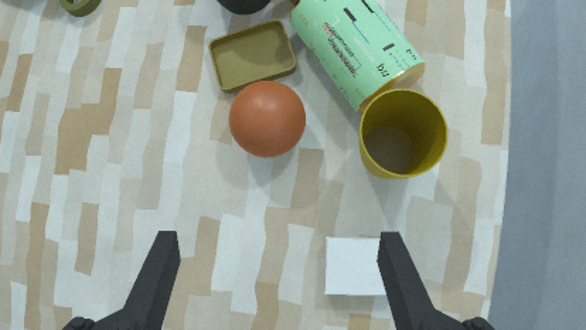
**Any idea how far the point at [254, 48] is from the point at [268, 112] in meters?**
0.106 m

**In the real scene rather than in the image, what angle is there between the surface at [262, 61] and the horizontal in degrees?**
0°

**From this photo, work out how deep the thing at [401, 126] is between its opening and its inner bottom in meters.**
0.090 m

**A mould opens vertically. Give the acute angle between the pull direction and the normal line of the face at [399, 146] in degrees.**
0°

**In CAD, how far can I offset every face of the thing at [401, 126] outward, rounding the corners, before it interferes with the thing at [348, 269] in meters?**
0.051 m

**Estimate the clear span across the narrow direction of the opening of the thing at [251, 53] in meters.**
0.051 m

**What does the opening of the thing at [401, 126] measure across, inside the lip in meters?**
0.062 m

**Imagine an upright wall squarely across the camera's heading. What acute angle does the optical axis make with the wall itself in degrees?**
8°

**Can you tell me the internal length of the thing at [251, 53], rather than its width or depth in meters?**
0.072 m

